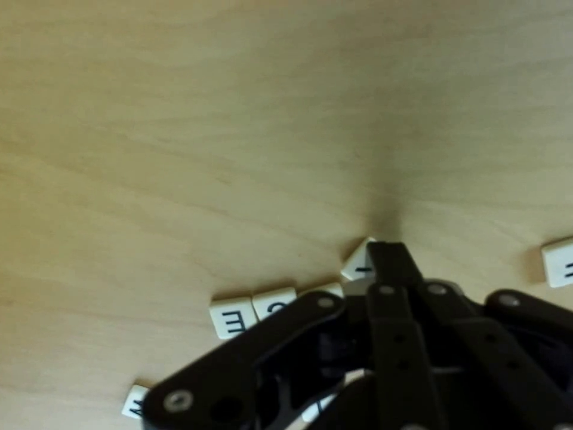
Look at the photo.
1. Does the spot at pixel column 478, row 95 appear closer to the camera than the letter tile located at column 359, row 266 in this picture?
Yes
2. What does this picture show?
A dark robot gripper reaches over a light wooden surface with several small lettered tiles scattered on it.
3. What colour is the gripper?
The gripper is black.
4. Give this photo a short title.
Gripper over letter tiles
